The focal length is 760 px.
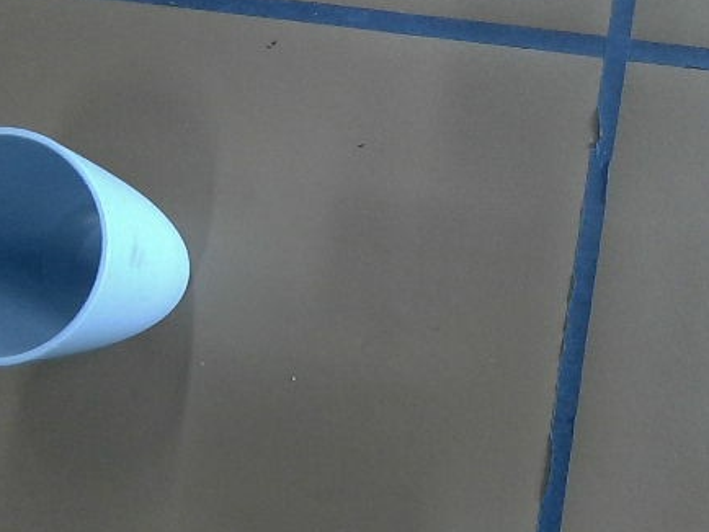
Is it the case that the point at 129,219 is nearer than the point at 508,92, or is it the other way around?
the point at 129,219

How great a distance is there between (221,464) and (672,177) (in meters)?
0.24

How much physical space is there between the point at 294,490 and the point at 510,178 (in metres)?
0.17

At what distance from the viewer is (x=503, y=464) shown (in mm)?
329

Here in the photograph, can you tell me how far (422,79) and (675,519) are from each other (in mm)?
226

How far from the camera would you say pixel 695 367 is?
1.050 ft

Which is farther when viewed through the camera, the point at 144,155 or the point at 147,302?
the point at 144,155

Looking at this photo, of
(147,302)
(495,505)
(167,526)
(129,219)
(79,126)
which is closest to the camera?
(129,219)

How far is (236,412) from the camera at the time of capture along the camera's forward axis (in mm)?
349

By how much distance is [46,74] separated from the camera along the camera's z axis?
377 mm

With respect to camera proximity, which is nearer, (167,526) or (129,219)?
(129,219)

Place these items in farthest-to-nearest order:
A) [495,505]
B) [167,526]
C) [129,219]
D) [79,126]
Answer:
[79,126] → [167,526] → [495,505] → [129,219]

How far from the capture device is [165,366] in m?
0.36

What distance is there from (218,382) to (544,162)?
0.18 m

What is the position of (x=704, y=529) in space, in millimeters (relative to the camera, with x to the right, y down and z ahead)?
(151, 114, 314)

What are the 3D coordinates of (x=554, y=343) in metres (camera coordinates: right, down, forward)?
(0.089, 0.035, 0.330)

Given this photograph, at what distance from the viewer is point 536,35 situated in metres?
0.34

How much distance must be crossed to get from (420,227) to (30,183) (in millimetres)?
161

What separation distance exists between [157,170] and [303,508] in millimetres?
170

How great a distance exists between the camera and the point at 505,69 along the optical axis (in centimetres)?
34.3

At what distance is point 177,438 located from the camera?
1.156ft

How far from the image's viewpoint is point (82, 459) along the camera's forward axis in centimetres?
35.8

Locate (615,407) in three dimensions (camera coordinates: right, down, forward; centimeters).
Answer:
(11.4, 6.2, 32.4)
